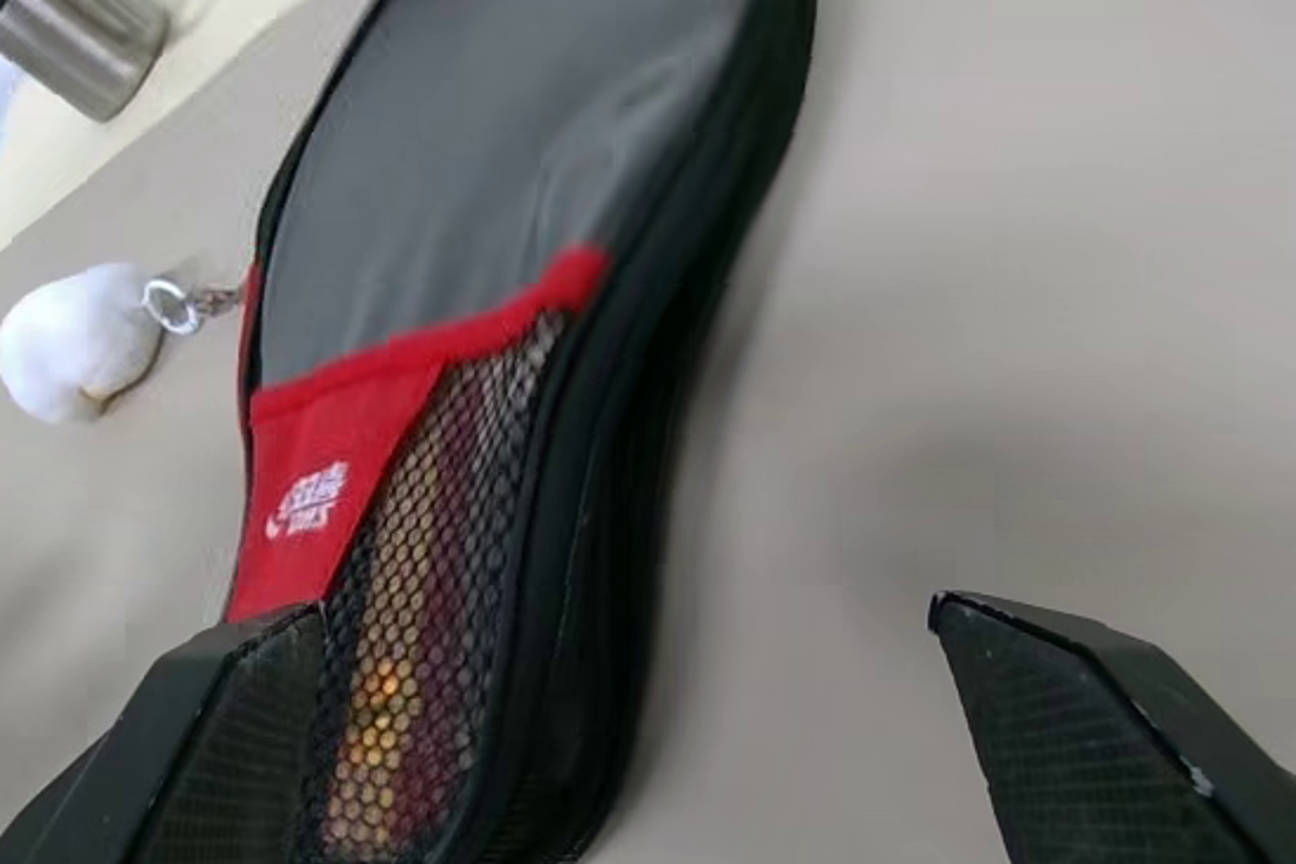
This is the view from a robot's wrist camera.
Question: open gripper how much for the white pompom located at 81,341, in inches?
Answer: About 2.0 inches.

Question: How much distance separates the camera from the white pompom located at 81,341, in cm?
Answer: About 34.9 centimetres.

